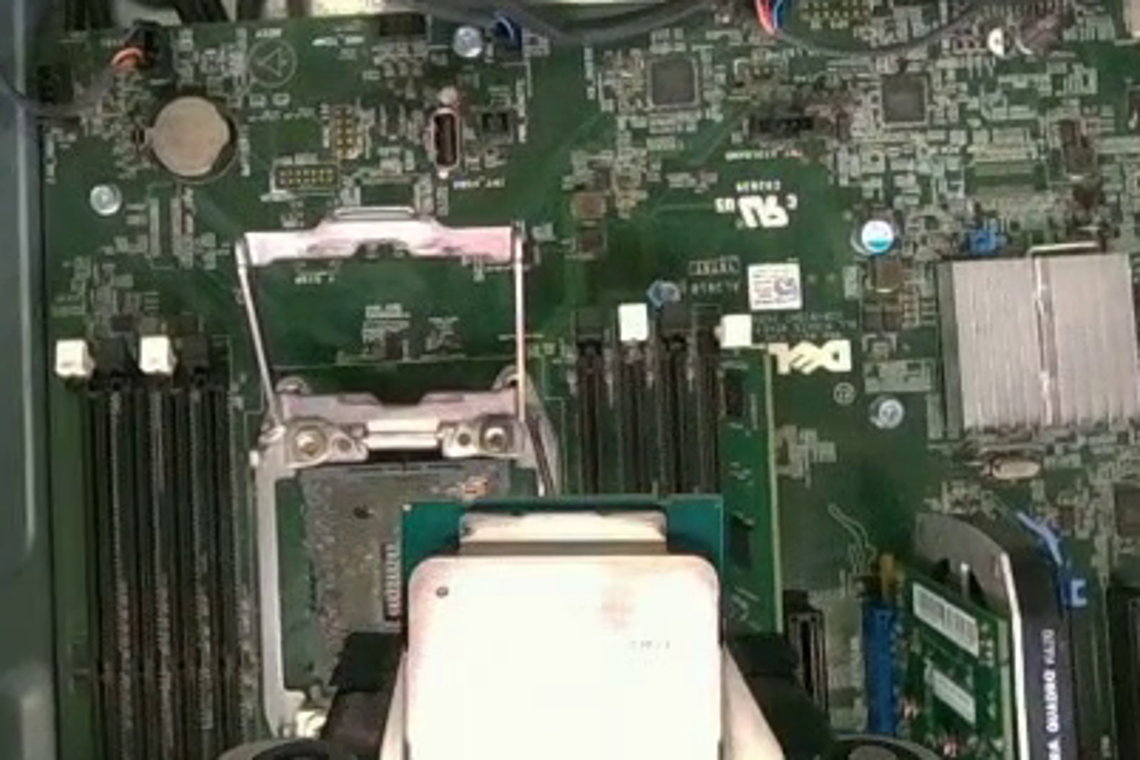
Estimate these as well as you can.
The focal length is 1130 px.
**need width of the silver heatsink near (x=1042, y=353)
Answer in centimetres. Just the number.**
5

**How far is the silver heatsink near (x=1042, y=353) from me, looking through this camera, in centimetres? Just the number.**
27

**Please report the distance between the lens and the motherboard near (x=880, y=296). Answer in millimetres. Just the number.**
282

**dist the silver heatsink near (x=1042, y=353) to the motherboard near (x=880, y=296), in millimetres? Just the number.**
40

